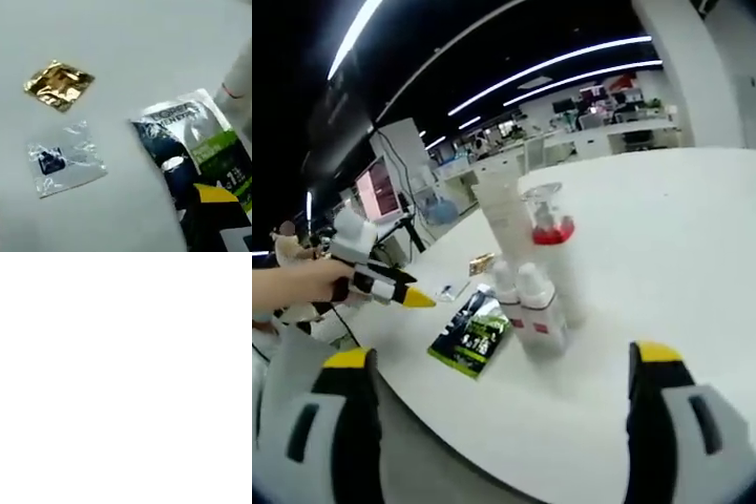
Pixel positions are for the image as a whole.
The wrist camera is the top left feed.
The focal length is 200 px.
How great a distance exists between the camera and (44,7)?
0.310 meters

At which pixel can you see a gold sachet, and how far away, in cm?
[58,84], 21.6 cm

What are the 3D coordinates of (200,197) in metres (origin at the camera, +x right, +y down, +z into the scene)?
(0.041, 0.038, 0.095)

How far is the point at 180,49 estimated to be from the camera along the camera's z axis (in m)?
0.293

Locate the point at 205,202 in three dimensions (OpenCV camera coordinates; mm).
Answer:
(42, 39, 91)

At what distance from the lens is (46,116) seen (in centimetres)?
19.2

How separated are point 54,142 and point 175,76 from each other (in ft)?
0.577

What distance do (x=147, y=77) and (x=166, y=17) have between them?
194 millimetres

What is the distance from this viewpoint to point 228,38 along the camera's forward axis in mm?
357

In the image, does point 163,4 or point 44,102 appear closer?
point 44,102

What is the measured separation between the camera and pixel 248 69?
17.7 centimetres

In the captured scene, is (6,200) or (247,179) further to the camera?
(247,179)

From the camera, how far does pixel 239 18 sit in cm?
45.4

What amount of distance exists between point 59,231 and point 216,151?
17.2cm

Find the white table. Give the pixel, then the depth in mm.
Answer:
(141, 15), 336 mm

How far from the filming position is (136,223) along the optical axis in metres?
0.155

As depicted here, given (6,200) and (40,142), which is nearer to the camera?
(6,200)

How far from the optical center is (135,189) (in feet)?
0.562
